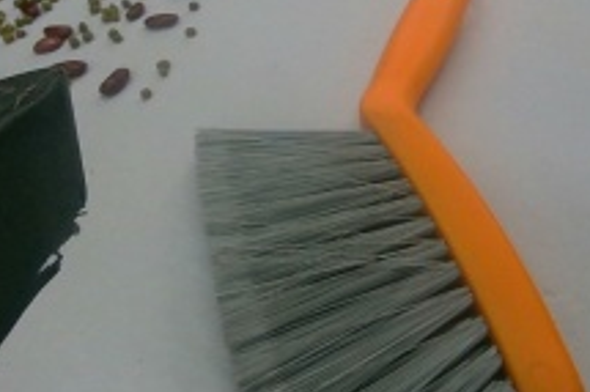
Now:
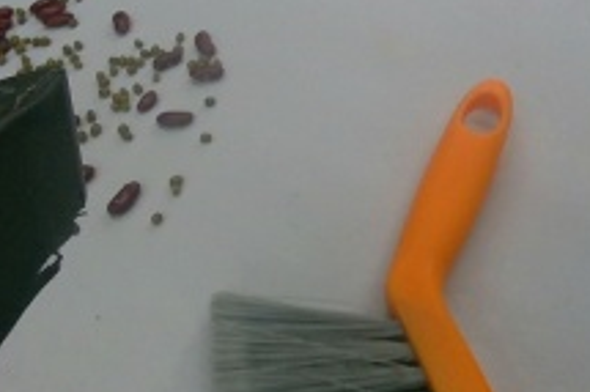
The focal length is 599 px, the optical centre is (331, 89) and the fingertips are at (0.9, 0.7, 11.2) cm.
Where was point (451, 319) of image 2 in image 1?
[425, 125]
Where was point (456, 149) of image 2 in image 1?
[424, 6]
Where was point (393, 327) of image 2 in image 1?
[367, 135]
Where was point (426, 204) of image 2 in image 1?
[397, 45]
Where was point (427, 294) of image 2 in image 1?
[400, 106]
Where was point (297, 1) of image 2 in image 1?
out of view
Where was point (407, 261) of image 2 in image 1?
[380, 87]
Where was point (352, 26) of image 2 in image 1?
out of view
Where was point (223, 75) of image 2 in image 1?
out of view
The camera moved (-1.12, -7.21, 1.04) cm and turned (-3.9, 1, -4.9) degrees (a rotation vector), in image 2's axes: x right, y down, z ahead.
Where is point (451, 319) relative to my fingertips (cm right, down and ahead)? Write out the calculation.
Match in image 1: (425, 125)
Lens distortion: small
Without the rotation = (425, 125) rotated by (3.9, -1, 4.9) degrees = (412, 92)
Shift in y = 92 - 319 = -227 px
Pixels from centre = 92 - 89 = 3 px
Depth = (focal length · move down - pixels from centre · move ahead) / shift = (599 · (-7.21) - 3 · 1.04) / (-227) = (-4318.79 - 3.12) / (-227) = -4321.91 / (-227) = 19.0 cm
Right of the camera = (x - centre x) · depth / focal length = (451 - 331) · 19.0 / 599 = 3.8 cm
Down from the camera = (y - centre y) · depth / focal length = (319 - 89) · 19.0 / 599 = 7.3 cm
From the fingertips = (right, down, depth) - fingertips = (3.8, 7.3, 19.0) - (0.9, 0.7, 11.2) = (2.9, 6.6, 7.8) cm
If I closed now, would that point be between the fingertips? no
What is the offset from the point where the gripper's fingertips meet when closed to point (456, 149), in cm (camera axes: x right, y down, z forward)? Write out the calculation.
Match in image 1: (424, 6)
Lens distortion: small
Without the rotation = (424, 6) rotated by (3.9, -1, 4.9) degrees = (423, -28)
Shift in y = -28 - 149 = -177 px
Pixels from centre = -28 - 89 = -117 px
Depth = (focal length · move down - pixels from centre · move ahead) / shift = (599 · (-7.21) - (-117) · 1.04) / (-177) = (-4318.79 - (-121.68)) / (-177) = -4197.11 / (-177) = 23.7 cm
Right of the camera = (x - centre x) · depth / focal length = (456 - 331) · 23.7 / 599 = 4.9 cm
Down from the camera = (y - centre y) · depth / focal length = (149 - 89) · 23.7 / 599 = 2.4 cm
From the fingertips = (right, down, depth) - fingertips = (4.9, 2.4, 23.7) - (0.9, 0.7, 11.2) = (4.0, 1.7, 12.5) cm
If I closed now, would that point be between the fingertips? no
